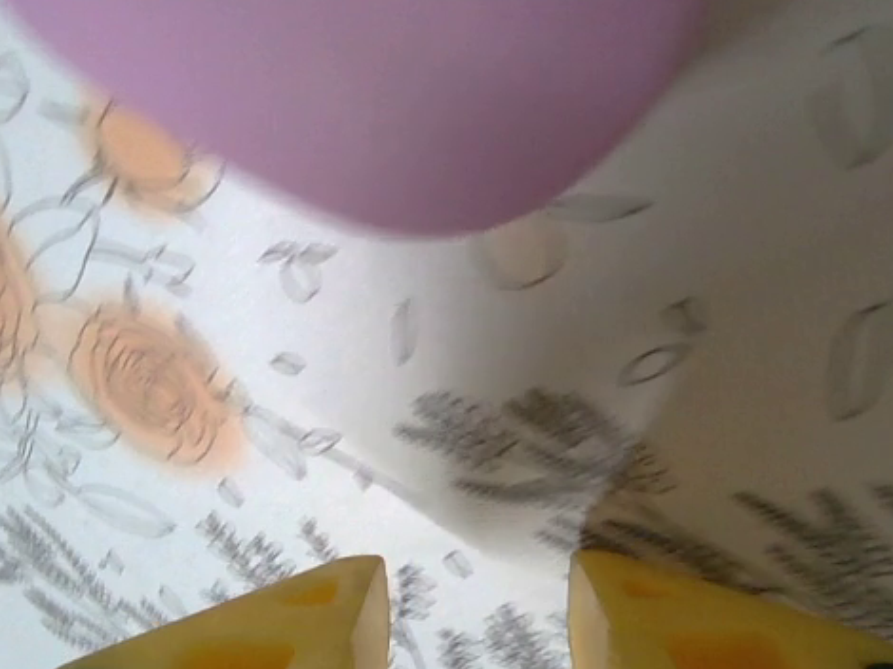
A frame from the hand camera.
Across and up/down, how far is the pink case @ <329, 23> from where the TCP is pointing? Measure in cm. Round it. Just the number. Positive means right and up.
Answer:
(-1, +7)
